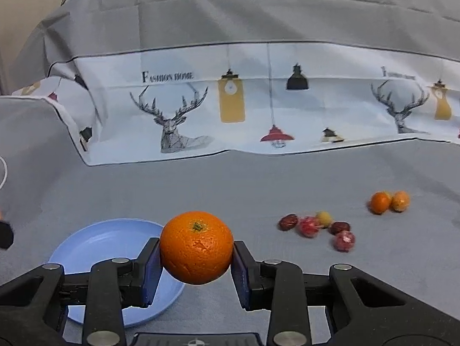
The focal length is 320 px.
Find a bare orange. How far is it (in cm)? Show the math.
Location: (196, 243)
Edge pixels: (160, 247), (232, 247)
Apparent span = 232 - 160 = 72 px
Real span ~ 3.1 cm
Depth = focal length * real span / apparent span = 320 * 3.1 / 72 = 13.8 cm
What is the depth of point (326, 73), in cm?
72.1
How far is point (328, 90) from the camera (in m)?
0.738
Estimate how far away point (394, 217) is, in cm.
47.4
